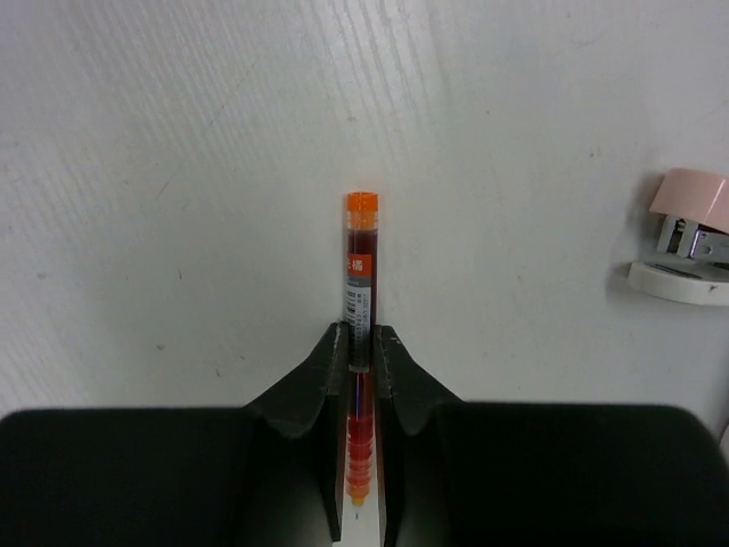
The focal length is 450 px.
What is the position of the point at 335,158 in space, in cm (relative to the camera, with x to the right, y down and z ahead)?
(-0.8, -3.4, 13.6)

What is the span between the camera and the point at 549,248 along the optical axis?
158 mm

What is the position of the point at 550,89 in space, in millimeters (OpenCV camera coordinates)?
(61, -58, 142)

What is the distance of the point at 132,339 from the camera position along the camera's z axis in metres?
0.141

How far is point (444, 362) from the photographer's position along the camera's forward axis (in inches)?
6.43

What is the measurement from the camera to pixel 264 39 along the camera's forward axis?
0.406 ft

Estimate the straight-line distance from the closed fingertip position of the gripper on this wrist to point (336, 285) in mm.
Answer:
18

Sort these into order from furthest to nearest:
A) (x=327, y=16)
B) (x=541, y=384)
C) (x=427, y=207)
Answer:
(x=541, y=384) > (x=427, y=207) > (x=327, y=16)

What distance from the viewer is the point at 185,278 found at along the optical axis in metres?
0.138

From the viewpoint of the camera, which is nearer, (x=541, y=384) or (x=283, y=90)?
(x=283, y=90)

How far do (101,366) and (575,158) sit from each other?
0.169 m

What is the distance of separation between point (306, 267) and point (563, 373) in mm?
109

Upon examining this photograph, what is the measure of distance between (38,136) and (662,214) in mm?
198

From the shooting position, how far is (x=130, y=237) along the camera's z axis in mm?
132

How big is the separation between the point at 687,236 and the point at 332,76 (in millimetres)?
126

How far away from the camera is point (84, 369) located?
14.1 cm

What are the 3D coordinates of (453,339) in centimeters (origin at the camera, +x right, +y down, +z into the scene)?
(3.4, 2.4, 16.1)

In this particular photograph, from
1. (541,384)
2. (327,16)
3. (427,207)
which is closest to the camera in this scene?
(327,16)

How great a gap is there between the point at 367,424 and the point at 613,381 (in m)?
0.103

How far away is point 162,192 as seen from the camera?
130 millimetres

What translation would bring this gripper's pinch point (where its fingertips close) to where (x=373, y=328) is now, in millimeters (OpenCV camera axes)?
(4, -2, -3)

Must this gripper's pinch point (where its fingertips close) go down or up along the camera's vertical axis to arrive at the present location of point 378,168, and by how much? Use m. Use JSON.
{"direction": "up", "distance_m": 0.053}

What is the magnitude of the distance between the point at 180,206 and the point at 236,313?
1.47 inches

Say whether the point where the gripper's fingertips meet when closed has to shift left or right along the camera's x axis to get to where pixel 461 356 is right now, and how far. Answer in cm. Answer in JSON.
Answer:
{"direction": "right", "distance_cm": 3.7}

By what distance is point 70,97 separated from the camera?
120 millimetres
